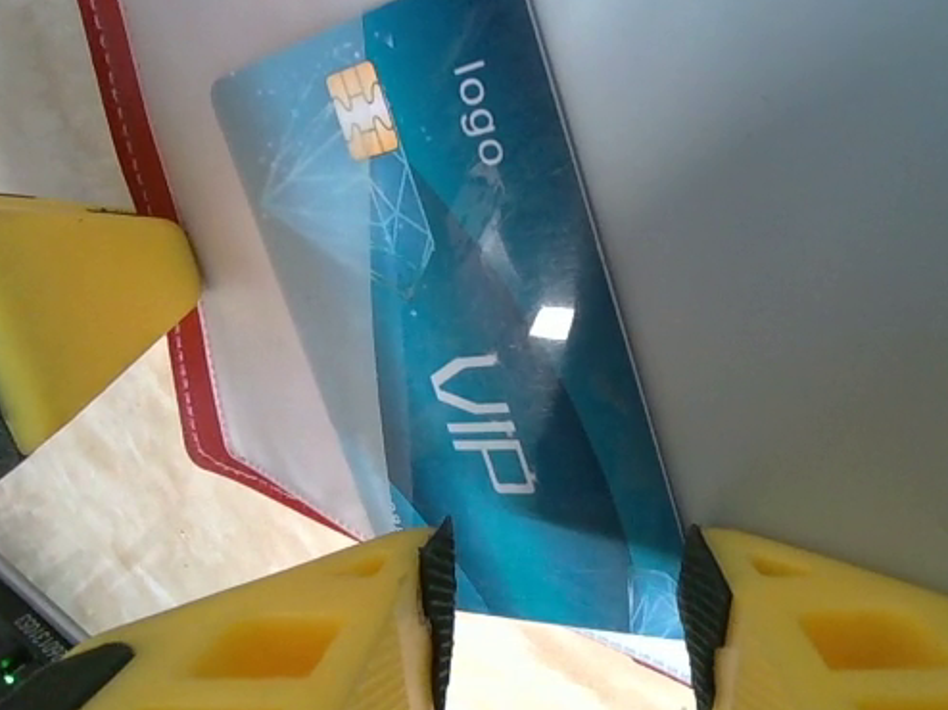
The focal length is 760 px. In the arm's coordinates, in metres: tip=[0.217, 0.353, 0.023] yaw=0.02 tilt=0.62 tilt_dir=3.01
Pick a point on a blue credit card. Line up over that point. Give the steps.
Blue credit card: at (469, 329)
Where the gripper would land: (587, 547)
Offset right in the image ≈ -0.016 m
Offset up in the image ≈ 0.026 m
Image right, in the arm's axes = (cos(yaw), sin(yaw)) = (cos(0.02), sin(0.02)) = (1.000, 0.020)
Image up, in the arm's axes = (-sin(yaw), cos(yaw)) = (-0.020, 1.000)
Move = offset right × image right + offset up × image up = -0.016 × (1.000, 0.020) + 0.026 × (-0.020, 1.000) = (-0.017, 0.026) m
Goal = tip + move = (0.217, 0.353) + (-0.017, 0.026) = (0.200, 0.379) m
Distance to move = √((-0.017)² + 0.026²) = 0.031 m
Lined up already (within 0.02 m)? 0.031 ≥ 0.02, so no
